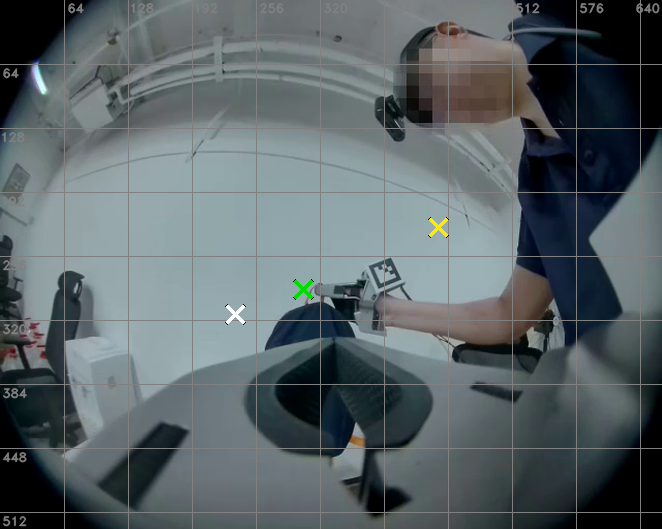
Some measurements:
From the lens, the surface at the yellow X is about 110.7 centimetres away.
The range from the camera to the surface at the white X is 62.1 centimetres.
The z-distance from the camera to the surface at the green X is 72.9 centimetres.
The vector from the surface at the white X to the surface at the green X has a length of 33.8 centimetres.
